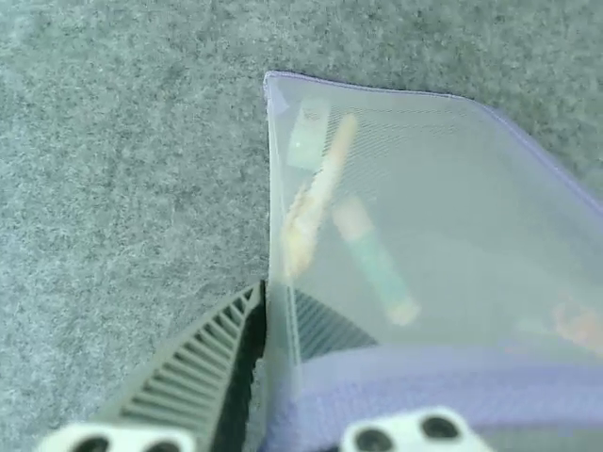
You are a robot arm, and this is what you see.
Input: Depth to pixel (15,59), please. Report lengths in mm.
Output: It's about 223 millimeters away.
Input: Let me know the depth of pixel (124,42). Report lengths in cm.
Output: I'd say 22.9 centimeters.
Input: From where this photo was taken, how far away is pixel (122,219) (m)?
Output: Looks like 0.241 meters.
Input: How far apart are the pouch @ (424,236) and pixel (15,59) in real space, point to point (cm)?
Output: Looks like 22.6 centimeters.
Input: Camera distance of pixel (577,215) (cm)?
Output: 20.2 centimeters, roughly.
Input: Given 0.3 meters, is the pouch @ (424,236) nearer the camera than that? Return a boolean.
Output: true
